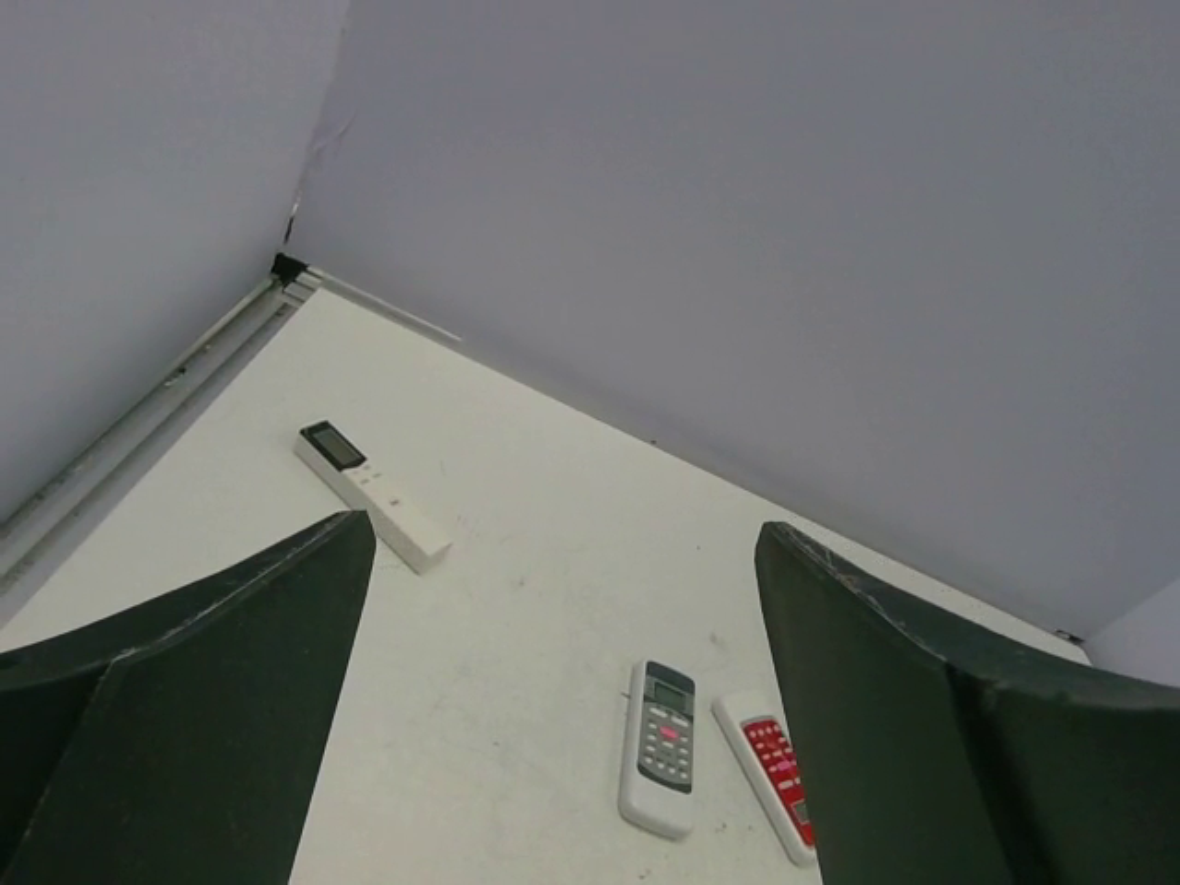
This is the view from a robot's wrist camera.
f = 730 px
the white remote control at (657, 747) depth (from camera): 524mm.
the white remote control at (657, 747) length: 126mm.
